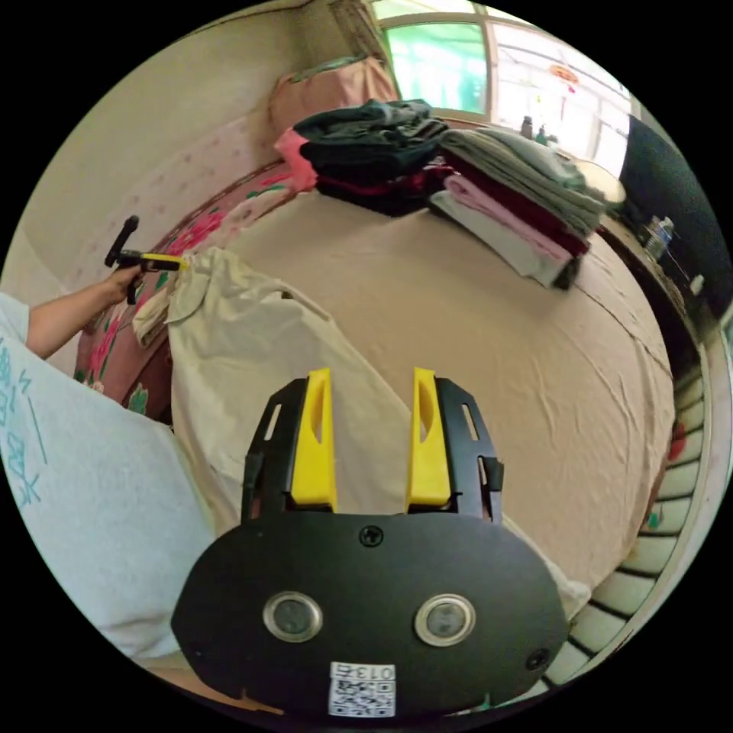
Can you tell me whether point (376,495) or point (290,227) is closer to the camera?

Point (376,495)

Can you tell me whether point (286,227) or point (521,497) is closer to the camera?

Point (521,497)

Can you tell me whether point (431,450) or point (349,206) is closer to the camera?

Point (431,450)

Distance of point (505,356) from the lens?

Roughly 269 millimeters

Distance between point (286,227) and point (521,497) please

Roughly 733 millimeters

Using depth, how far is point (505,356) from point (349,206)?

Roughly 535 millimeters

